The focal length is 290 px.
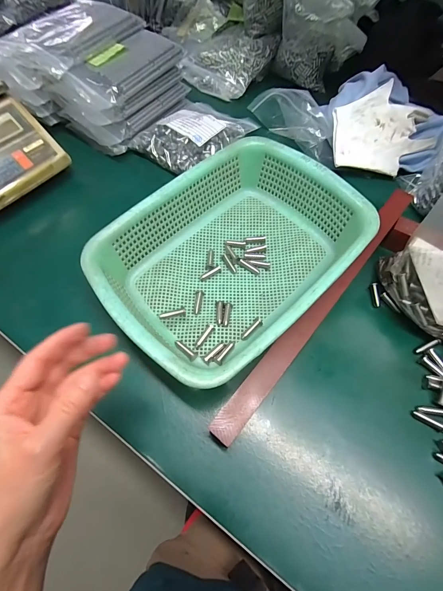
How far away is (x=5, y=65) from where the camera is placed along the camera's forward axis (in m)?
0.444

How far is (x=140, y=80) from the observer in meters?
0.451

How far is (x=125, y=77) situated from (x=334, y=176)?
1.113 feet

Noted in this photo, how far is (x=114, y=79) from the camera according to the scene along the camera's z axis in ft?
1.409

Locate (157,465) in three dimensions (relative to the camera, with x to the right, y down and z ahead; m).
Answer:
(-0.063, 0.169, 0.291)

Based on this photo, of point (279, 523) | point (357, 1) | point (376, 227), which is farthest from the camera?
point (357, 1)

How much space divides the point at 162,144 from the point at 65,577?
1063mm

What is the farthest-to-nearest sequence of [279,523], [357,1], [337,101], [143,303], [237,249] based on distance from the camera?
[357,1] → [337,101] → [237,249] → [143,303] → [279,523]

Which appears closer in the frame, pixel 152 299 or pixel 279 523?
pixel 279 523

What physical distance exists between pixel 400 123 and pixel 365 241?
10.17 inches

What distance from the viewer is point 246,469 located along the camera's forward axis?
0.291 metres

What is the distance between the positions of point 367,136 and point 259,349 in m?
0.391

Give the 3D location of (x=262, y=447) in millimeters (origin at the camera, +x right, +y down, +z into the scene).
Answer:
(42, 156, 302)

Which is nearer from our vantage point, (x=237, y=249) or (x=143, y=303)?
(x=143, y=303)

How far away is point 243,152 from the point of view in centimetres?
39.3

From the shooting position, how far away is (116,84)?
16.88 inches

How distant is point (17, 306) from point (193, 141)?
1.149ft

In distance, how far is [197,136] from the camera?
0.467 metres

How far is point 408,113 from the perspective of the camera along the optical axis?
427mm

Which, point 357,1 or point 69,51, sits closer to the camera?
point 69,51

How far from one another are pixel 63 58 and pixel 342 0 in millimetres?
438

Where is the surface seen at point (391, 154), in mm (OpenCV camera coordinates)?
(262, -216, 451)

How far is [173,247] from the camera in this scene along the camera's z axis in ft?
1.321
